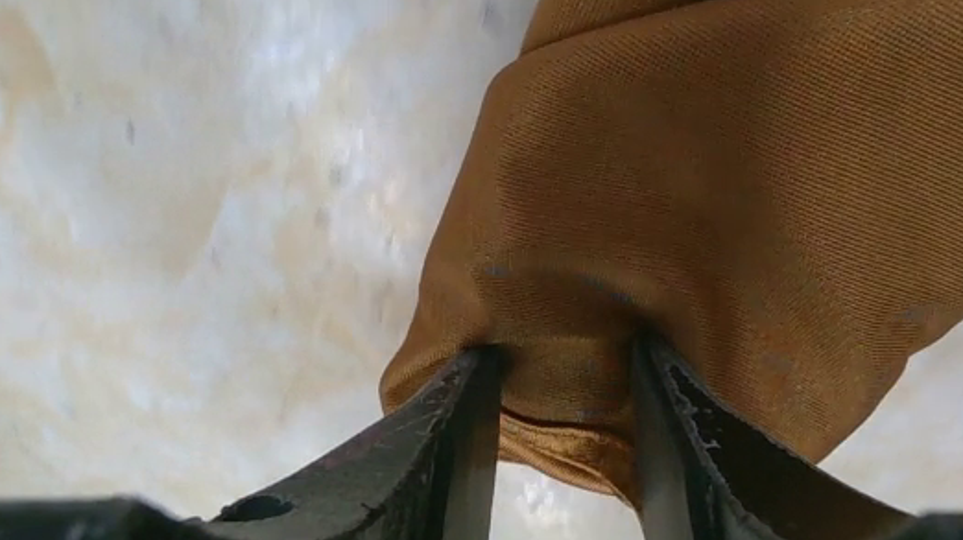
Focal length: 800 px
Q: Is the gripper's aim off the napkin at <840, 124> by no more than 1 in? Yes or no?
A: No.
